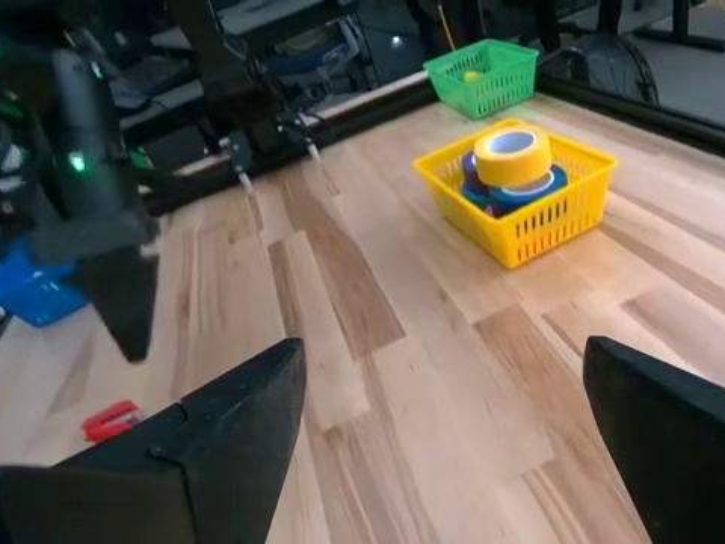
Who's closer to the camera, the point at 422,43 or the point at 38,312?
The point at 38,312, by the look of it.
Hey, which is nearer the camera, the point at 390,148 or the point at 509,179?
That would be the point at 509,179.
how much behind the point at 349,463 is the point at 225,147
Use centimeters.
51.2 cm, approximately.
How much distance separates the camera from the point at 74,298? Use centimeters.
It's 57.2 cm away.
